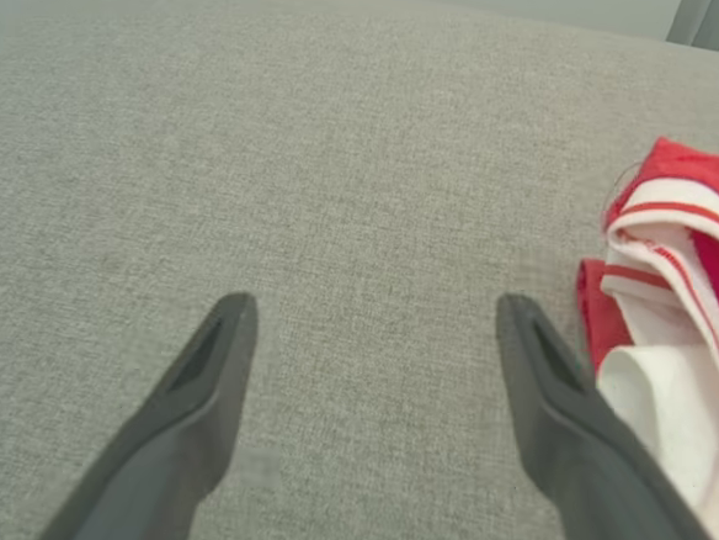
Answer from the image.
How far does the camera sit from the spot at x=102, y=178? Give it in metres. 0.236 m
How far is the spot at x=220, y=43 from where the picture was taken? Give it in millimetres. 333 mm
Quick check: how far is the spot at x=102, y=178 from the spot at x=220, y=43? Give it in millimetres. 134 mm
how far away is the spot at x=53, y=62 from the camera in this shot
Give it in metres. 0.311 m
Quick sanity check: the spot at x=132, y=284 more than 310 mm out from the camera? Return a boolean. False
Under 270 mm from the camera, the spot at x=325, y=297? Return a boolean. True
